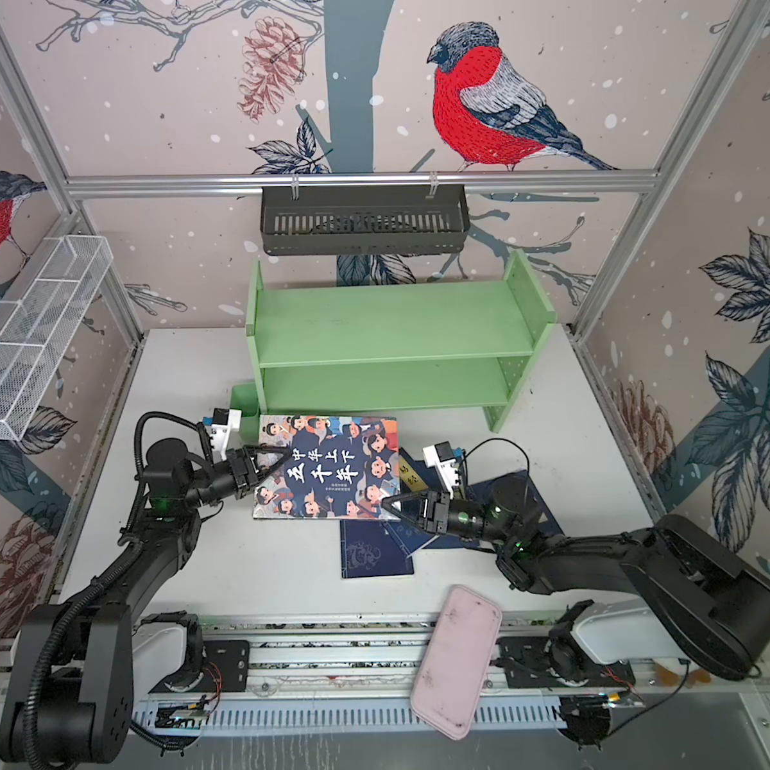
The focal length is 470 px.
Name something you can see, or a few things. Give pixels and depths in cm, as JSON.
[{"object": "pink plastic tray", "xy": [455, 670], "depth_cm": 71.7}, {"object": "black hanging basket", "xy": [296, 221], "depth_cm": 95.0}, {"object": "aluminium base rail", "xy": [308, 673], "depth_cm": 74.7}, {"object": "green wooden shelf", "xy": [402, 346], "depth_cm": 81.8}]
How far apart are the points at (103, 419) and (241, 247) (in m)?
0.526
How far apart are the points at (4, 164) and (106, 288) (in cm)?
36.1
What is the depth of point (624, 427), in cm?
108.8
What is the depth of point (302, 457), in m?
0.772
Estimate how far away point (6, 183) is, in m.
0.814
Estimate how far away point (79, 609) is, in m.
0.447
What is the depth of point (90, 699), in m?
0.403
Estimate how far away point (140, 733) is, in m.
0.686
